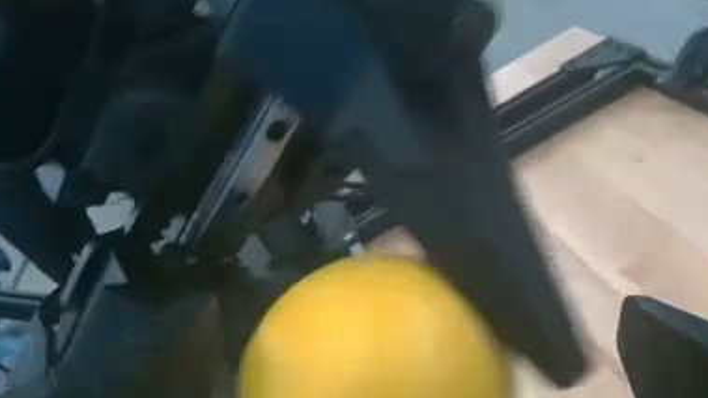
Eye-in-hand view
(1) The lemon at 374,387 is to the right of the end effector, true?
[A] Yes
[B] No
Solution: [B]
